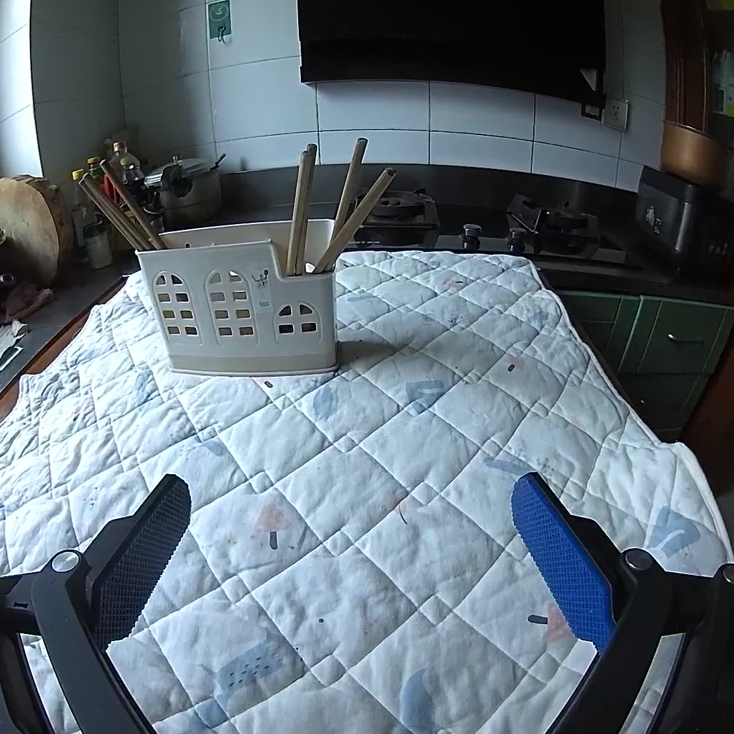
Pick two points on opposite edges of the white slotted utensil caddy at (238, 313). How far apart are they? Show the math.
True size ≈ 15.6 cm
Edge pixels: (232, 225), (243, 375)
Size in the image = √((243 - 232)² + (375 - 225)²) = 150 px
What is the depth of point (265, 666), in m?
0.18
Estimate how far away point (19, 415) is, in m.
0.36
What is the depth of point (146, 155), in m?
1.08
